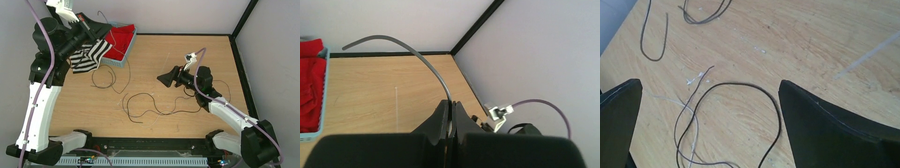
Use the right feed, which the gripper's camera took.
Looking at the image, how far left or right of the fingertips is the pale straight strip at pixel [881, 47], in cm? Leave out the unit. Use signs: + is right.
19.3
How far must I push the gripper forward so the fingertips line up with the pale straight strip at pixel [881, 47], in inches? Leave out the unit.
4.2
